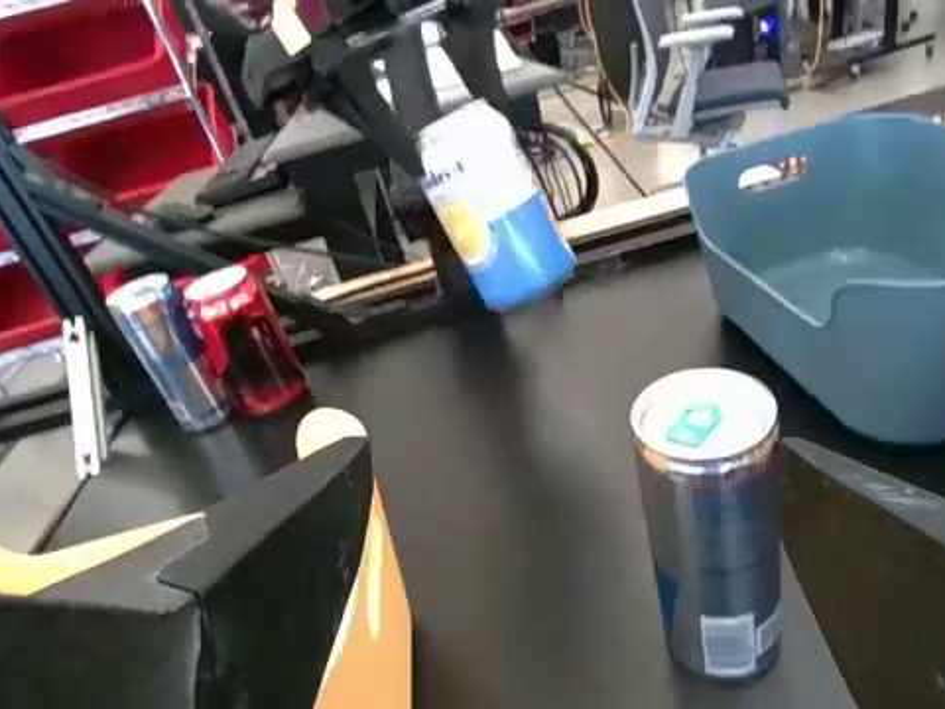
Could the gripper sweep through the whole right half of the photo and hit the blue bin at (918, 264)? yes
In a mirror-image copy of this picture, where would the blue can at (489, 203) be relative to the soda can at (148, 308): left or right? left
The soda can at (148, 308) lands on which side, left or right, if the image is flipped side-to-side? right
